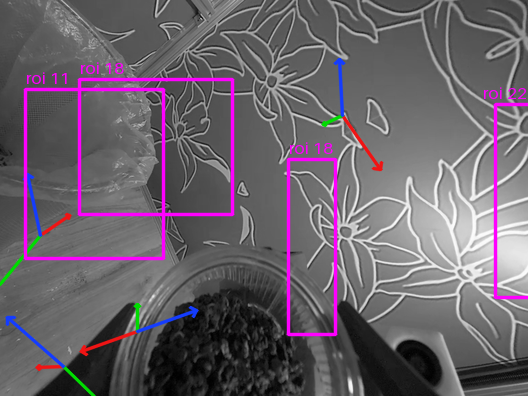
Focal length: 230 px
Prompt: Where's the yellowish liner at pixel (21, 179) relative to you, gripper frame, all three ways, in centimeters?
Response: Move 15.2 centimetres to the left, 1.8 centimetres up and 8.5 centimetres forward.

